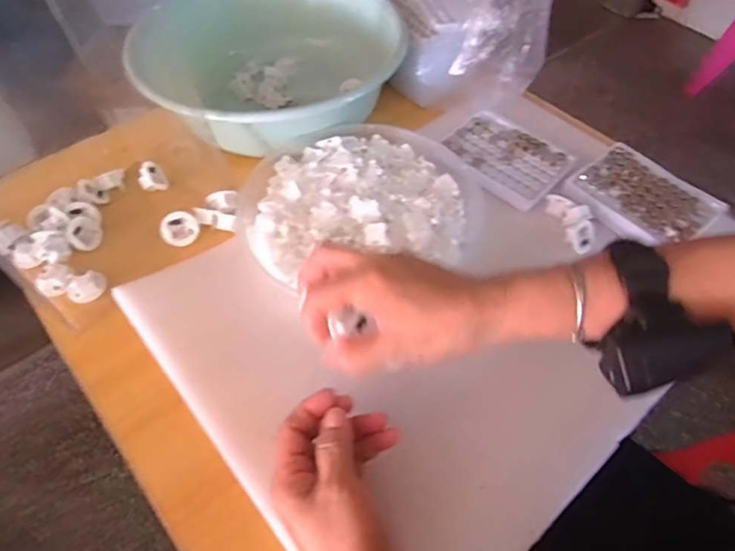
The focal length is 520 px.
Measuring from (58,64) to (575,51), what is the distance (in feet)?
5.348

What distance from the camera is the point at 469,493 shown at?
0.372 meters

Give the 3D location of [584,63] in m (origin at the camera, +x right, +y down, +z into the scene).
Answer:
(0.796, -0.780, 1.851)

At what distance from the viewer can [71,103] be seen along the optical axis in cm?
116.7

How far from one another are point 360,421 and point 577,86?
6.453 feet

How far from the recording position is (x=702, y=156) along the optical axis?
5.196ft

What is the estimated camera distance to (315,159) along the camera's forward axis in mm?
545

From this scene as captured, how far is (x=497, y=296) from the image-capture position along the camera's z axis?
30.9 centimetres

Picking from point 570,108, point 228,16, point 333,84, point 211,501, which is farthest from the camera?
point 570,108

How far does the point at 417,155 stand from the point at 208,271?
24.5 centimetres

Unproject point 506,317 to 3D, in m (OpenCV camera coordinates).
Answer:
(0.084, 0.025, 0.304)

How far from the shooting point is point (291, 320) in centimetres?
42.8

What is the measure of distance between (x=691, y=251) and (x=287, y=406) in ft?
1.005

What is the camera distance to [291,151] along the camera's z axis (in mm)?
553

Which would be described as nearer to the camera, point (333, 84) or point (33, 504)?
point (333, 84)

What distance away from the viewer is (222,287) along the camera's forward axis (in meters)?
0.448

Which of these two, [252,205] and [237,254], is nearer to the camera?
[237,254]

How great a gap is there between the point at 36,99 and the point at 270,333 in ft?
3.385

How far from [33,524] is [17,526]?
32 mm

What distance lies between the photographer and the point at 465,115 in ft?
1.967

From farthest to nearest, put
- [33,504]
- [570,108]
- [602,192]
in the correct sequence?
1. [570,108]
2. [33,504]
3. [602,192]

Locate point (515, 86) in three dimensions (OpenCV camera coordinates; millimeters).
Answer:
(181, -230, 618)

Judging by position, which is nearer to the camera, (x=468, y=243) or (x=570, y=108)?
(x=468, y=243)
